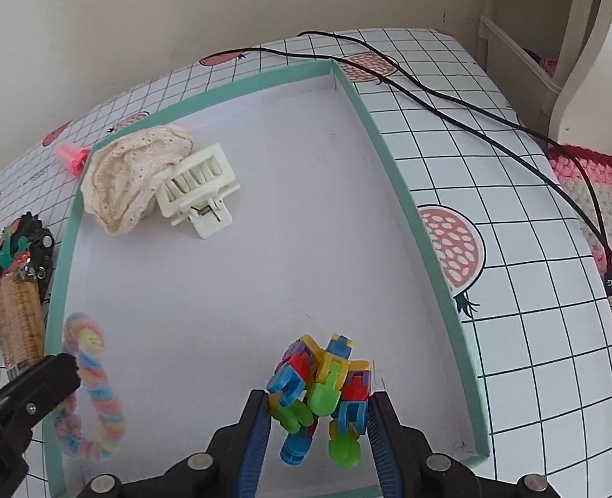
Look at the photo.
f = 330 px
Judging by depth only, is the colourful block toy @ (320, 385) nearer to the viewer than the point at (408, 291)? True or false?
True.

Report the depth value at the point at (45, 293). Use cm.
22.0

What depth does the camera see the point at (175, 130) at (cm)?
22.5

I'd like the distance from the camera to the point at (171, 386). Use cm.
15.9

what's the real distance the colourful block toy @ (320, 385) to the point at (427, 189)
Use cm.
14.8

What's the depth of the point at (261, 200) in this frame (cm)?
21.2

What's the length of the vector from the point at (175, 130) to the point at (171, 386) (cm)?
17.9

What distance is the point at (427, 189) from the camera at (cm)?
19.9

